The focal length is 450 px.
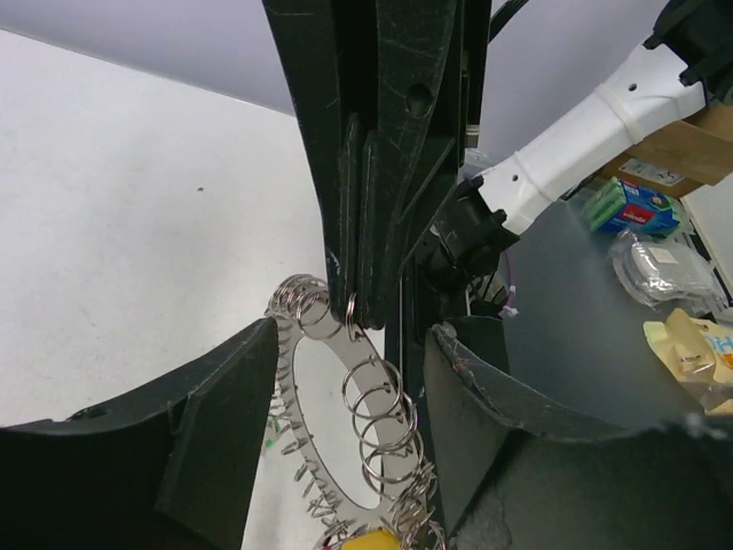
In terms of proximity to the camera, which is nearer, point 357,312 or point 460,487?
point 460,487

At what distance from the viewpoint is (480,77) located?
0.548ft

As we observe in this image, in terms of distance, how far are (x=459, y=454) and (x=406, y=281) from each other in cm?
48.4

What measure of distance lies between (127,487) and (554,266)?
69.8cm

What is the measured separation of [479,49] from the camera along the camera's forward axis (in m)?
0.16

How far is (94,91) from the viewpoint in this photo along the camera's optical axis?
581mm

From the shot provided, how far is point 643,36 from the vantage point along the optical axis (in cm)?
61.8

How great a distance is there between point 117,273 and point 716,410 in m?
0.72

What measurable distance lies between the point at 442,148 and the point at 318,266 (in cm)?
38.8

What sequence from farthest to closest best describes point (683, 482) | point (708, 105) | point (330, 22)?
point (708, 105) → point (330, 22) → point (683, 482)

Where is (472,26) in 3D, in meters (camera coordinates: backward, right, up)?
(-0.151, 0.037, 0.086)

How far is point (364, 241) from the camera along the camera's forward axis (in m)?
0.15

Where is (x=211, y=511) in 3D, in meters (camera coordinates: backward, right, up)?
(-0.091, -0.031, -0.047)

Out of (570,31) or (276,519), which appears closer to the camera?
(276,519)

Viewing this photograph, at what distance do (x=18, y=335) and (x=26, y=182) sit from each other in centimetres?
18.3

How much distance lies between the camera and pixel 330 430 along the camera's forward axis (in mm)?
436

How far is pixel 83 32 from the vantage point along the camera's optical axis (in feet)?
2.09

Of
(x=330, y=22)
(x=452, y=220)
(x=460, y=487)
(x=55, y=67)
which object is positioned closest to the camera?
(x=460, y=487)

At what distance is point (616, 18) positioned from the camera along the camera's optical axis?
601 millimetres

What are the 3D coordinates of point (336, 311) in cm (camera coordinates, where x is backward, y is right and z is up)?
(-16.5, -1.0, -1.1)

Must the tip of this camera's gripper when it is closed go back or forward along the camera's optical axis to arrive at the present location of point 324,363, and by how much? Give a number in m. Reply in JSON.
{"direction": "forward", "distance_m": 0.323}

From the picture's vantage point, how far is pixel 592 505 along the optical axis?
0.150 ft

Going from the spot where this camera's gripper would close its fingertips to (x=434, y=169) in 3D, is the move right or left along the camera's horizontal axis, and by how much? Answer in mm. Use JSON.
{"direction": "right", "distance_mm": 30}

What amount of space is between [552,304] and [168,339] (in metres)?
0.49

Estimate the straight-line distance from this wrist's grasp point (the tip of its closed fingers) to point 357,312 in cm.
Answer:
1.3

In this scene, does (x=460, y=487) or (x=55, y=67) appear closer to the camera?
(x=460, y=487)

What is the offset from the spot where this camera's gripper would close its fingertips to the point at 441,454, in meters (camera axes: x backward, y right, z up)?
(0.036, 0.025, -0.027)
